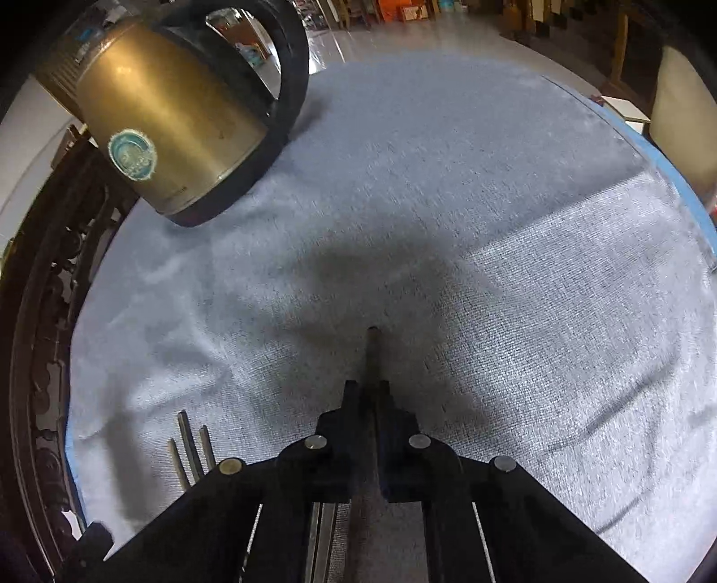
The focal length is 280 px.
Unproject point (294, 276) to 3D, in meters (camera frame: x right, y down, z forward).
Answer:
(-0.040, -0.023, 0.157)

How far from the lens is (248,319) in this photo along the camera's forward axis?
157 mm

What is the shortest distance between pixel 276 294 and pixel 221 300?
0.152 feet

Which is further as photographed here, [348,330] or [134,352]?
[134,352]

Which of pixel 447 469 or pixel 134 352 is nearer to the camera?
pixel 447 469

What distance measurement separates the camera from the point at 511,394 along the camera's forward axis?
108mm

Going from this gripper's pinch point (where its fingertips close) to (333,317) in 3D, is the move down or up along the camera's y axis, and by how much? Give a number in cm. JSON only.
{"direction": "up", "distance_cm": 3.6}

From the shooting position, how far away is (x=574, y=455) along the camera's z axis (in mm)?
89

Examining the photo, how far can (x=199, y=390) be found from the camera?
0.503 ft

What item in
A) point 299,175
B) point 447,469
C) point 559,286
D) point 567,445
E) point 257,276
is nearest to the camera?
point 447,469

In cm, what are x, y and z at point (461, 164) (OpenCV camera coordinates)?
(6.4, -9.8, 15.1)

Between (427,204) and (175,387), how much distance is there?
0.686 feet

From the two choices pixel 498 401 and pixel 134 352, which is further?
pixel 134 352

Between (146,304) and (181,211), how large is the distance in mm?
94

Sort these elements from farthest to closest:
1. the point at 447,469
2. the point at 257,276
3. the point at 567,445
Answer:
the point at 257,276
the point at 567,445
the point at 447,469

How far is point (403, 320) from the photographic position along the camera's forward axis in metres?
0.132

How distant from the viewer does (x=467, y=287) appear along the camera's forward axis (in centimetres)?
12.8

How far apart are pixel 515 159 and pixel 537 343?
0.406 feet

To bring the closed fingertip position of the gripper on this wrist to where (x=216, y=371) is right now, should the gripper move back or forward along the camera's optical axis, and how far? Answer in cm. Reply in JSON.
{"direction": "forward", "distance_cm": 2.4}

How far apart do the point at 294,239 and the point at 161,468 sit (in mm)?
202

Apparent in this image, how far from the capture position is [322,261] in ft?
0.508

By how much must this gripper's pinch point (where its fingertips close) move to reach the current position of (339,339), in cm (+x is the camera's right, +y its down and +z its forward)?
(-1.3, -2.5, 0.9)

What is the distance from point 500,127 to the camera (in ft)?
0.507

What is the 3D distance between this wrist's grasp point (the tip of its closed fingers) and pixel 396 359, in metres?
0.022

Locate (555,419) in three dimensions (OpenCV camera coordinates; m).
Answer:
(0.089, 0.048, 0.098)

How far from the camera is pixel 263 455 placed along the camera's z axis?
0.425ft

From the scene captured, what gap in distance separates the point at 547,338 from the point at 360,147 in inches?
6.96
